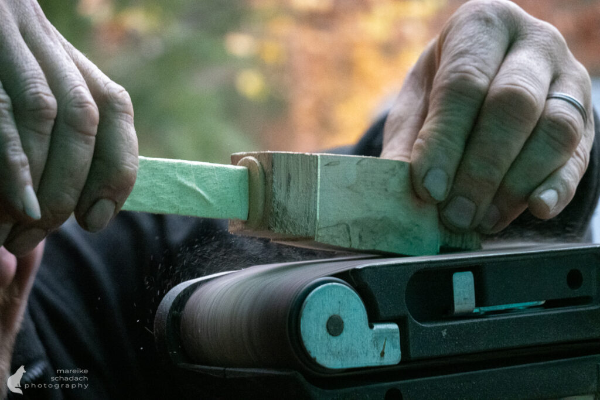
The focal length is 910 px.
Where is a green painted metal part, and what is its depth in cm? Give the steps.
Pixel: (345, 330)
Endpoints: (302, 304), (397, 363)
Size in the image = √((397 − 302)² + (363 − 304)²) = 112 px
Real size ≈ 3.7 cm
Distance from the camera = focal length × real size ÷ size in the image = 910 × 3.7 ÷ 112 = 30.1 cm
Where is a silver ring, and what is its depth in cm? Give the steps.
Pixel: (571, 102)
Endpoints: (552, 92), (586, 114)
Size in the image = √((586 − 552)² + (114 − 92)²) = 40 px
Real size ≈ 1.9 cm
Distance from the camera = focal length × real size ÷ size in the image = 910 × 1.9 ÷ 40 = 43.2 cm
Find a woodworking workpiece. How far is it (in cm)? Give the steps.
Pixel: (303, 200)
Endpoints: (137, 178), (478, 238)
Size in the image = √((478 − 137)² + (238 − 178)²) = 346 px
Real size ≈ 14.2 cm
Distance from the camera = focal length × real size ÷ size in the image = 910 × 14.2 ÷ 346 = 37.3 cm
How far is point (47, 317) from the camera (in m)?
0.490
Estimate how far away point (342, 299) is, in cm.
30.6
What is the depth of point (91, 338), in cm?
49.1
